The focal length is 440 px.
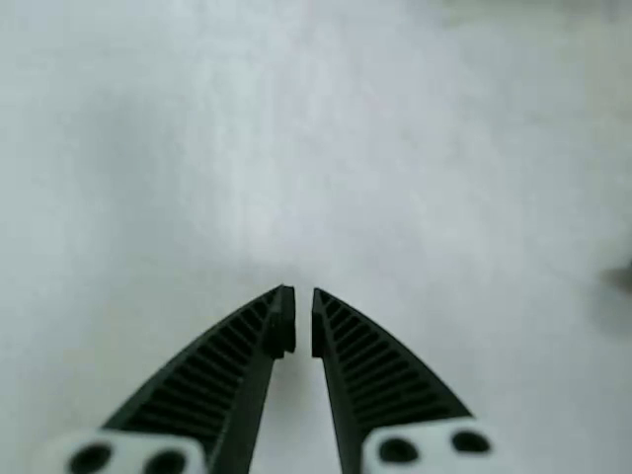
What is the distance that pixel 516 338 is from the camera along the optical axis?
0.13 metres

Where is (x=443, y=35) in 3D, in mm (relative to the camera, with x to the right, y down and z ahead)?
(41, -65, 145)

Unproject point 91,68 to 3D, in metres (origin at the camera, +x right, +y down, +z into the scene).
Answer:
(-0.089, -0.066, 0.177)

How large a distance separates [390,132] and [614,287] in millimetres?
80

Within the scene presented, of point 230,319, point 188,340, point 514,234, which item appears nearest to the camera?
point 230,319

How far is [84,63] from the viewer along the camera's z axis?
0.18 meters

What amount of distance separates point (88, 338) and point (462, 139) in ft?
0.49

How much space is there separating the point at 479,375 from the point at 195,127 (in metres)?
0.13

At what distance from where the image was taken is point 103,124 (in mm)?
174

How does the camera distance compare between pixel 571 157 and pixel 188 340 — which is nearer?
pixel 571 157

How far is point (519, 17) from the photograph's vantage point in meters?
0.14

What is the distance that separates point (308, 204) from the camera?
15.1 centimetres

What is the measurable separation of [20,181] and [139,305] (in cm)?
7.6

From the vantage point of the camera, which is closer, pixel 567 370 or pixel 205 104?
pixel 567 370

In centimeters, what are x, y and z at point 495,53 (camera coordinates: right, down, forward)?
(5.6, -5.7, 14.0)

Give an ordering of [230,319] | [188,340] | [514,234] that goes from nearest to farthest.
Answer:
1. [230,319]
2. [514,234]
3. [188,340]

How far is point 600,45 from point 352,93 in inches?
2.98

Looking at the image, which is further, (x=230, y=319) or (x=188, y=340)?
(x=188, y=340)

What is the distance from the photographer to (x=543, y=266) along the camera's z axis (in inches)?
5.20

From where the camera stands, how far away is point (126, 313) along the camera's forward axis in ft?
0.54

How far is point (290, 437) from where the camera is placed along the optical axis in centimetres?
14.3

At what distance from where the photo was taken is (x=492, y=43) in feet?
0.46

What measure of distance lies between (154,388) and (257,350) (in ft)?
0.08
